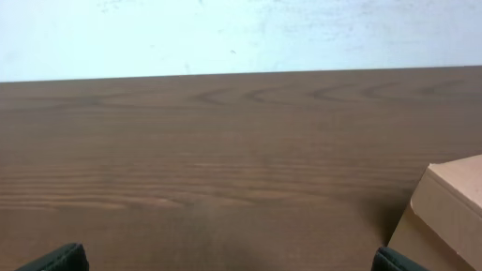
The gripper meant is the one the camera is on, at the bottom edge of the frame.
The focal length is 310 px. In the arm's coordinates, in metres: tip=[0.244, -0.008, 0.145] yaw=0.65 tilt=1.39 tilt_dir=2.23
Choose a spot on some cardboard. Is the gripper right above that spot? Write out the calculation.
Cardboard: at (459, 233)
Spot straight below the gripper: below the picture
Gap right in the picture ≈ 0.151 m
Gap up in the picture ≈ 0.073 m
Picture right, in the arm's axes = (cos(yaw), sin(yaw)) = (cos(0.65), sin(0.65)) = (0.796, 0.605)
Picture up, in the arm's axes = (-sin(yaw), cos(yaw)) = (-0.605, 0.796)
Move = gap right × picture right + gap up × picture up = 0.151 × (0.796, 0.605) + 0.073 × (-0.605, 0.796) = (0.076, 0.149) m
Target = tip + move = (0.244, -0.008) + (0.076, 0.149) = (0.320, 0.141) m
Distance to move = √(0.076² + 0.149²) = 0.167 m
Lined up (within 0.02 m)? 0.167 ≥ 0.02, so no
